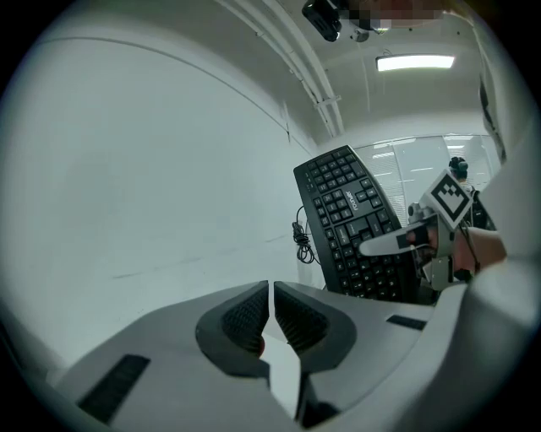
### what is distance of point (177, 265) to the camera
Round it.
approx. 0.38 metres

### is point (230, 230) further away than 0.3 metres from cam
yep

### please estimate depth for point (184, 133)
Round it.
approx. 0.41 metres

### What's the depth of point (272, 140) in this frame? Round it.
approx. 0.93 metres

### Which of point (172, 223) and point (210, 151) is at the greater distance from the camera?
point (210, 151)

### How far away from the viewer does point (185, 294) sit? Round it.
approx. 0.38 metres

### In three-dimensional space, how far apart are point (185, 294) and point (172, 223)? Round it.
approx. 0.27 metres

